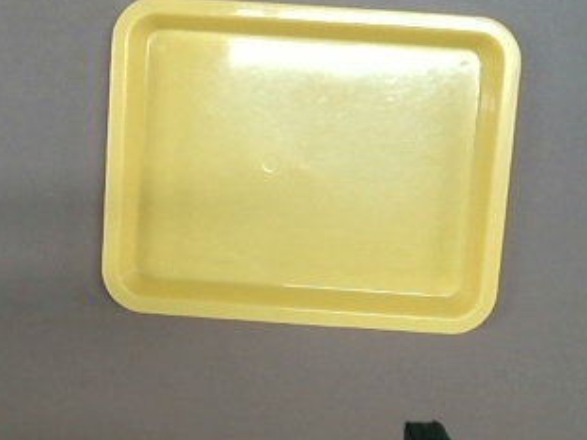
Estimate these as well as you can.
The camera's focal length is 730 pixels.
The real width of the yellow tray @ (312,157) is roughly 33.2 cm.
The yellow tray @ (312,157) sits 63.0 cm from the camera.
